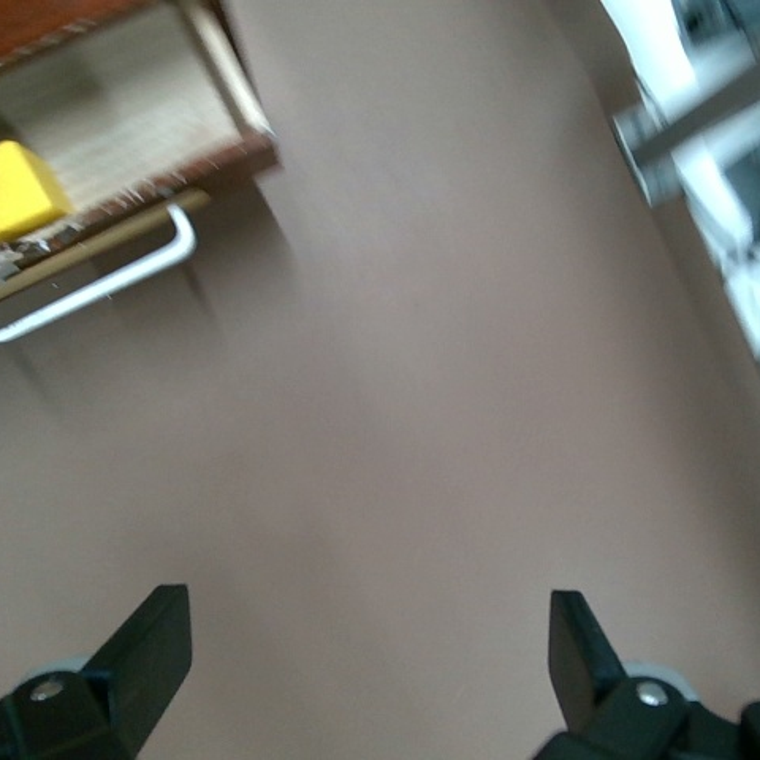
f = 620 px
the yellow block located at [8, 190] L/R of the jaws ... left
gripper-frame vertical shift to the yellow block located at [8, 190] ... up by 15.7 cm
